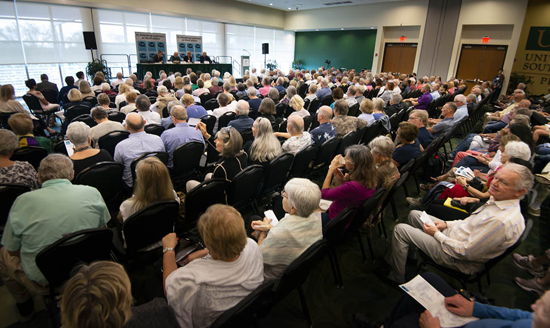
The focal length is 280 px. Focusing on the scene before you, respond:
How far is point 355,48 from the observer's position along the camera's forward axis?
65.9 feet

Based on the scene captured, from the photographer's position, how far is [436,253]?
2.38 m

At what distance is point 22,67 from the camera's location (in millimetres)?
11660

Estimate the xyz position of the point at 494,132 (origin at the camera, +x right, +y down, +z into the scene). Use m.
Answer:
(4.70, -0.67, 5.90)

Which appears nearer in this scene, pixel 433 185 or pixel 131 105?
pixel 433 185

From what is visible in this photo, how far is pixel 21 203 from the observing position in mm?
1843

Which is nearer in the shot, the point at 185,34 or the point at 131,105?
the point at 131,105

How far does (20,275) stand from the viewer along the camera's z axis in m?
2.03

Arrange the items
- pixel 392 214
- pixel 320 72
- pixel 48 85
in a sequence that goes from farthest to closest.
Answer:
1. pixel 320 72
2. pixel 48 85
3. pixel 392 214

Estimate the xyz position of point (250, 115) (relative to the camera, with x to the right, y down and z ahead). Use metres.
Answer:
(-0.58, -1.13, 6.36)

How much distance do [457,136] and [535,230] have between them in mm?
4600

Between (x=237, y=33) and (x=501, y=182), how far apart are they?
2008 centimetres

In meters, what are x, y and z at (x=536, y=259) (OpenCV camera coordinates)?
(2.73, 1.00, 2.87)

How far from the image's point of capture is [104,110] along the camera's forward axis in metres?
4.29

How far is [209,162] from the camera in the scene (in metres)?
4.43

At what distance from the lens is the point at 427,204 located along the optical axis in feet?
11.6

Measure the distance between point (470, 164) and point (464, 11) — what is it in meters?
14.0

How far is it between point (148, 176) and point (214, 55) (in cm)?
1821

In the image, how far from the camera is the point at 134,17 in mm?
14361

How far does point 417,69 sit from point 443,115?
11.9m

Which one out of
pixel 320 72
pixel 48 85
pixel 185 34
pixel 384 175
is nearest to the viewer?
pixel 384 175

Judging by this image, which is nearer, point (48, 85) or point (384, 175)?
point (384, 175)

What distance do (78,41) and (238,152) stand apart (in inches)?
564
